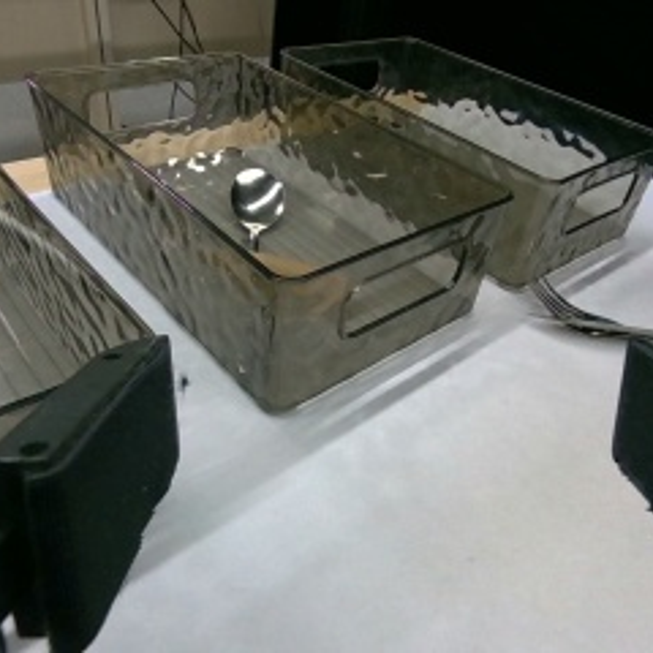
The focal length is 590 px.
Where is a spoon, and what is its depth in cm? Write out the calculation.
Location: (257, 189)
Edge pixels: (258, 170), (258, 232)
Size in the image = 232 − 170 = 62 px
Real size ≈ 4.1 cm
Depth = focal length × real size ÷ size in the image = 590 × 4.1 ÷ 62 = 39.0 cm
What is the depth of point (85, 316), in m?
0.232
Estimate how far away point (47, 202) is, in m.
0.388
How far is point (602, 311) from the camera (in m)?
0.368
